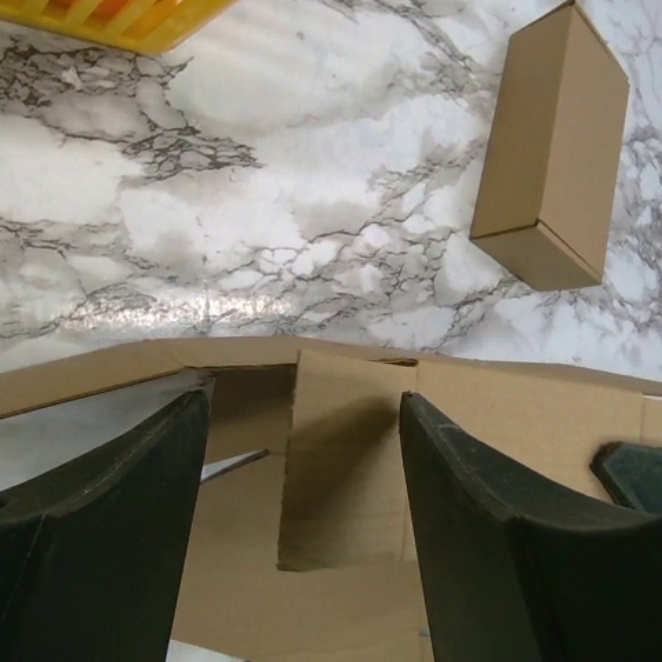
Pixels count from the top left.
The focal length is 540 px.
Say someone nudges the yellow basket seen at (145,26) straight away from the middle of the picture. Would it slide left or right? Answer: left
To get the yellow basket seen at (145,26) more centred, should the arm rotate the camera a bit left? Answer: yes
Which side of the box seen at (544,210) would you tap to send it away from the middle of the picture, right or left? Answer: left
